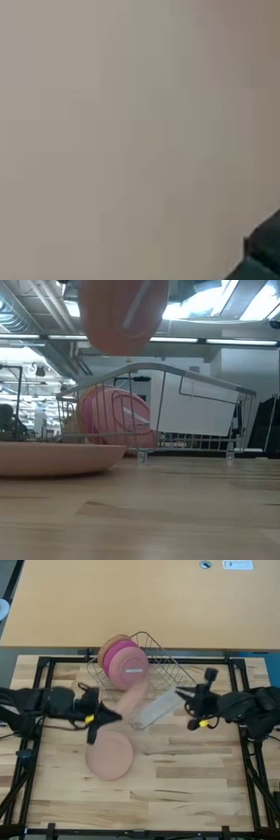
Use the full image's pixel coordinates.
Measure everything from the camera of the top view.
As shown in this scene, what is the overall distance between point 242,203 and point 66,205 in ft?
0.147

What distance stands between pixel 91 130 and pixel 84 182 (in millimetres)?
12

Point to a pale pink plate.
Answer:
(4, 79)

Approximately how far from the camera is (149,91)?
0.144m

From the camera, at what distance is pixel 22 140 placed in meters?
0.161

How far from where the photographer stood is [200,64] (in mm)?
137

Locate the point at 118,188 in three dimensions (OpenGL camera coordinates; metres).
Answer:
(-0.004, -0.011, -0.149)

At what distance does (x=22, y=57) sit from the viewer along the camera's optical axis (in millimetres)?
159

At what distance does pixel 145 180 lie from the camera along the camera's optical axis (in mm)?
146

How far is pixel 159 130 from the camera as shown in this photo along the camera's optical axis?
144mm

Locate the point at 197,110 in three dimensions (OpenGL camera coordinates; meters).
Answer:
(0.013, 0.006, -0.138)

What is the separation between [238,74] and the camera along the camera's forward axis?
0.131 metres

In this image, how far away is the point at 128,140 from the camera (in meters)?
0.147
